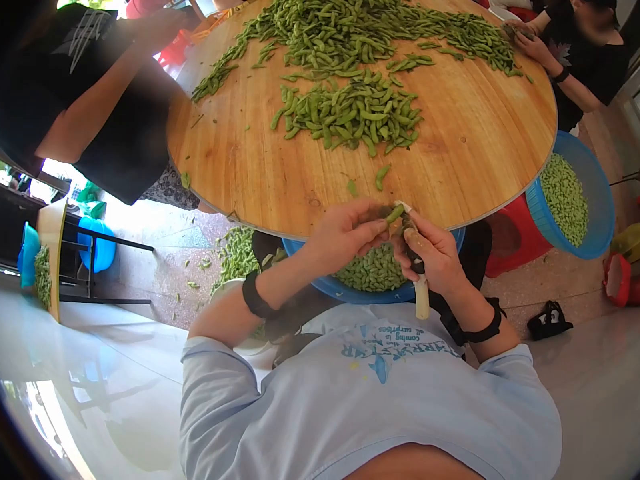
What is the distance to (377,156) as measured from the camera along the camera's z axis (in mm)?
395

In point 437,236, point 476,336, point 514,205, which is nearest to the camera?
point 437,236

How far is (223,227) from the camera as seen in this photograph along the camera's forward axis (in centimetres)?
129.9

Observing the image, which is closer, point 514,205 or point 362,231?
point 362,231

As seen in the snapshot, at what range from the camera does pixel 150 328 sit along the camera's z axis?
4.269 feet

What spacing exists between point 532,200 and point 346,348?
0.633 m

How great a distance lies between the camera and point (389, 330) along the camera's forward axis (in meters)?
0.337

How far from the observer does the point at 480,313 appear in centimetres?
28.2

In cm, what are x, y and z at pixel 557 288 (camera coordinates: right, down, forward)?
(124.4, 28.1, 82.5)

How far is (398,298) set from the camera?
17.82 inches

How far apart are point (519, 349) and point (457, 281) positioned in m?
0.170

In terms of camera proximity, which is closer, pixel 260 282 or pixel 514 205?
pixel 260 282

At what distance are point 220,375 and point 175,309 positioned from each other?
4.398 ft

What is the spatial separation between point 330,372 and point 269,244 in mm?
398

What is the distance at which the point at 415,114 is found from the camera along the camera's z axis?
38.0 centimetres

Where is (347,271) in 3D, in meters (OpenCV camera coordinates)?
(0.066, 0.076, 0.592)

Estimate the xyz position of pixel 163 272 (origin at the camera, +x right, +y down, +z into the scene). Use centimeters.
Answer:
(-102.2, 21.4, 135.5)

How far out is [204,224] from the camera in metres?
1.326

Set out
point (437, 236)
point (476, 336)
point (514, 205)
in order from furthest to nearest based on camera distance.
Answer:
point (514, 205) → point (476, 336) → point (437, 236)

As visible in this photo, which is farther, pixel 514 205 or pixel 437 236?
pixel 514 205

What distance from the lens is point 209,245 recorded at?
4.251 feet

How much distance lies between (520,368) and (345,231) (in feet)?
1.033

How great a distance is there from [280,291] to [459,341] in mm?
315
